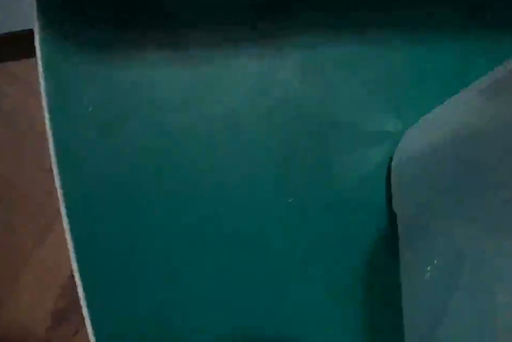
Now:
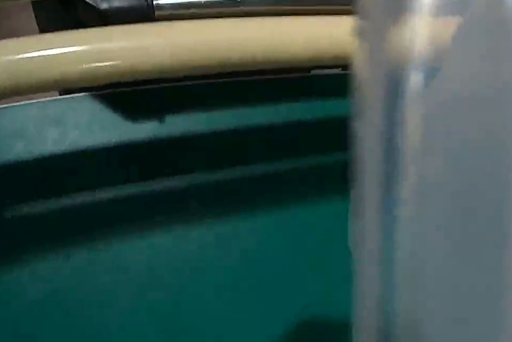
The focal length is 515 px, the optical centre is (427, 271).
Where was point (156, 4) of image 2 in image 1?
out of view
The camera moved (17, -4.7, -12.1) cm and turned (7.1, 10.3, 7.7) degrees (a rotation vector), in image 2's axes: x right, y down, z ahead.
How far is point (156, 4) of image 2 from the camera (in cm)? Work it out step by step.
Same point in image 1: out of view, so can't triangulate
Depth ~ 25.9 cm
